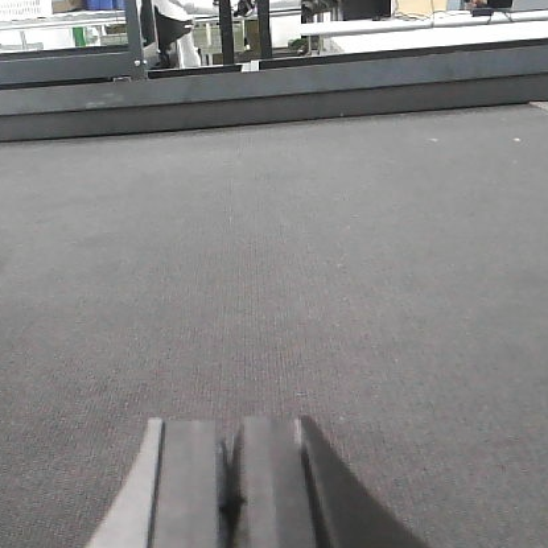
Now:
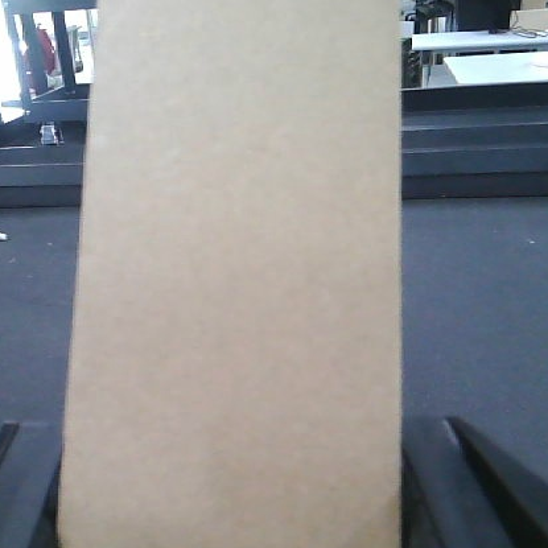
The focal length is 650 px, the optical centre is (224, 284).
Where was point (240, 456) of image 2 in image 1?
out of view
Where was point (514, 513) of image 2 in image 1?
on the gripper
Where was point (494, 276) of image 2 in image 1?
[400, 165]
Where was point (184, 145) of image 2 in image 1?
out of view
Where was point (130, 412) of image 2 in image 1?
out of view
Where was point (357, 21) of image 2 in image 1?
out of view
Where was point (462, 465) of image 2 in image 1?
on the gripper
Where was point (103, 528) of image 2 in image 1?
out of view
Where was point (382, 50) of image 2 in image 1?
out of view
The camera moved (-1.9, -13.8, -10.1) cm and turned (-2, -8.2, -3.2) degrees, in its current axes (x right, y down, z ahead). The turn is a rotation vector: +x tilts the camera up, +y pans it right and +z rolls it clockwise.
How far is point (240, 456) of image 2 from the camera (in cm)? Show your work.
In image 1: out of view, so can't triangulate
Depth by eye ≈ 8.8 cm
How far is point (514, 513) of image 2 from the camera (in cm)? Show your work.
In image 1: it moves with the camera, so can't triangulate
Depth by eye ≈ 7.8 cm
